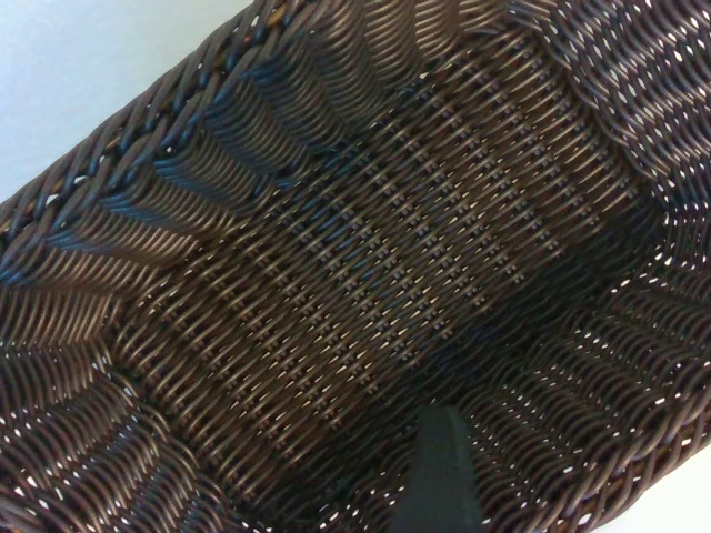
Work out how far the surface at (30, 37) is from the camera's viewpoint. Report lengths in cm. Estimated at 27 centimeters.
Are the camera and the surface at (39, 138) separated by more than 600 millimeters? nope
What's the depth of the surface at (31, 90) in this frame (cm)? 27 centimeters from the camera.
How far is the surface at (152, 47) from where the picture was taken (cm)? 27 centimeters, roughly.
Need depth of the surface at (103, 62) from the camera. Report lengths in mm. That's 274 millimeters.
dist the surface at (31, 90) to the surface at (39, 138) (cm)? It's about 2 centimeters.
